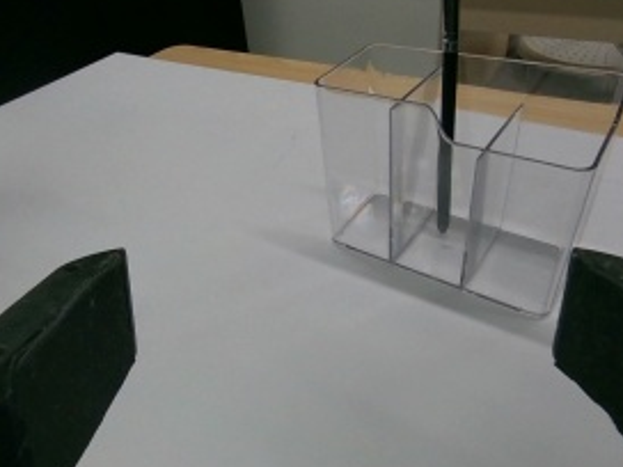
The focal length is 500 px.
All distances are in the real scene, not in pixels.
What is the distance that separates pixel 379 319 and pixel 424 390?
1.79 inches

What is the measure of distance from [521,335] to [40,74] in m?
1.296

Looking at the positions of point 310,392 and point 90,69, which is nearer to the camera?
point 310,392

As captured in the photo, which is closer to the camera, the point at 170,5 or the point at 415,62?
the point at 415,62

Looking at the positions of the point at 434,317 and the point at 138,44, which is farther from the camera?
the point at 138,44

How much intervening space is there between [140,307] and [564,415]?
0.215 metres

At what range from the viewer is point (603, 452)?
0.191 m

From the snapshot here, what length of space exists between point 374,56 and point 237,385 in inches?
7.30

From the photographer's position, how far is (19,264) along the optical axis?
0.318 meters

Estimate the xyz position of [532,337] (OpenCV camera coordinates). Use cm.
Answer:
(10.4, 4.9, 23.5)

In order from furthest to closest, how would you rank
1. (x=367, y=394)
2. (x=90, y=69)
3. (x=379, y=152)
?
(x=90, y=69) > (x=379, y=152) > (x=367, y=394)

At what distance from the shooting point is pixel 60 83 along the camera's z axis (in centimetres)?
57.8

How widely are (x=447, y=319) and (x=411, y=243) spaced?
0.043 m

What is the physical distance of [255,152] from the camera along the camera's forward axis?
0.402 m

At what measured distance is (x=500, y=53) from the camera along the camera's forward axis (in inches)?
72.32

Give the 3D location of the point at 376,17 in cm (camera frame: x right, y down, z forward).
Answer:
(19.4, -64.4, 149.2)

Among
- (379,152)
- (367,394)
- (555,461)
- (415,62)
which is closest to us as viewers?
(555,461)

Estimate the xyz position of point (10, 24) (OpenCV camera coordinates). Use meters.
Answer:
(-0.679, -0.473, 1.101)

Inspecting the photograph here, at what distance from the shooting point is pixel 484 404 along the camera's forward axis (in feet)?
0.692

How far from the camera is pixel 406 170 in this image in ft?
0.777

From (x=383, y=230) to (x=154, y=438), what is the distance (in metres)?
0.153

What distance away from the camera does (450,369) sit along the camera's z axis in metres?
0.226

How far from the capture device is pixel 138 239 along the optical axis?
0.326m
